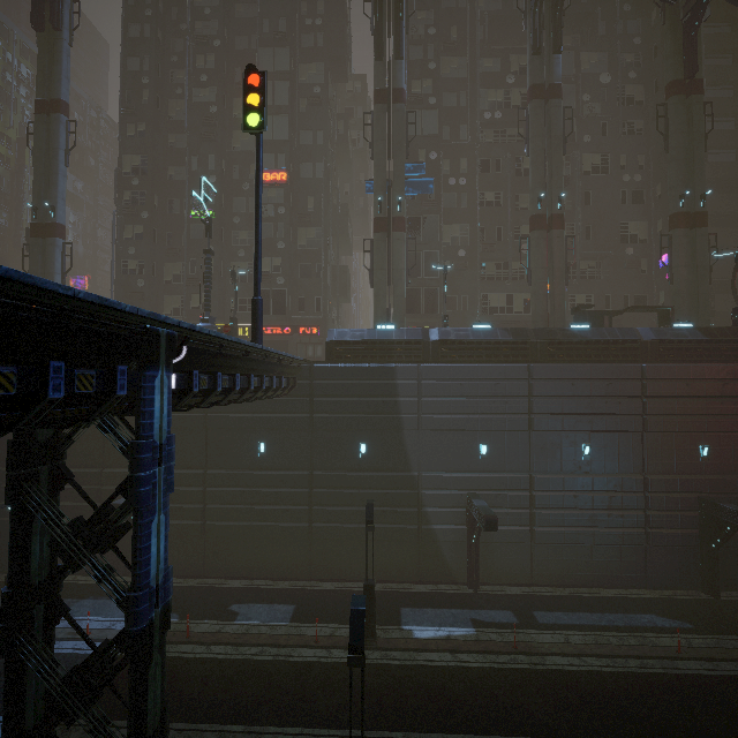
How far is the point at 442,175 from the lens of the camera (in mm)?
31594

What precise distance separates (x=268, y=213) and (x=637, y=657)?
35.0 m

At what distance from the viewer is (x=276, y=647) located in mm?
15234

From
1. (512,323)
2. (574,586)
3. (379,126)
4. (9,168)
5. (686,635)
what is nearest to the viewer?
(686,635)

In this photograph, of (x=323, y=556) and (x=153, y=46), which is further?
(x=153, y=46)

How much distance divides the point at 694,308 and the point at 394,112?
24.1m

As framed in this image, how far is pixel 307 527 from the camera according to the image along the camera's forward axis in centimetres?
2031

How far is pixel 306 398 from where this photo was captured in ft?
67.7

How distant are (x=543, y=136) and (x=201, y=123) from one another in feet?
90.8

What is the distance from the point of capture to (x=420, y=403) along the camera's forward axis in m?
20.4

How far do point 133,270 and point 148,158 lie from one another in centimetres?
978

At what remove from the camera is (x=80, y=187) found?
64562 millimetres

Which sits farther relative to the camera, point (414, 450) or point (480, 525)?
point (414, 450)

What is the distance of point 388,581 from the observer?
66.4 ft

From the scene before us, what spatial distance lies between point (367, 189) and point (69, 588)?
3001cm

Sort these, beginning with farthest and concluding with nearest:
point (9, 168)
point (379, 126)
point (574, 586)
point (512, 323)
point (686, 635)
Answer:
point (9, 168)
point (512, 323)
point (379, 126)
point (574, 586)
point (686, 635)

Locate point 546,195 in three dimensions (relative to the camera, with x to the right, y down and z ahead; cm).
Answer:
(1213, -1189, 2528)

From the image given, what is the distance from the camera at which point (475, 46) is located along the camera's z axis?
104ft

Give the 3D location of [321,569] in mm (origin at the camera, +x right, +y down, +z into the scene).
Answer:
(-2646, 11064, 20406)

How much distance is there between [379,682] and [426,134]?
35.9 meters

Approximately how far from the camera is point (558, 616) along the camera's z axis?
17266 mm

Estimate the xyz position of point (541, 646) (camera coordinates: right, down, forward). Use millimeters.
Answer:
(7128, 11467, 15258)

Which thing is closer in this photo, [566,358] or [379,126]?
[566,358]
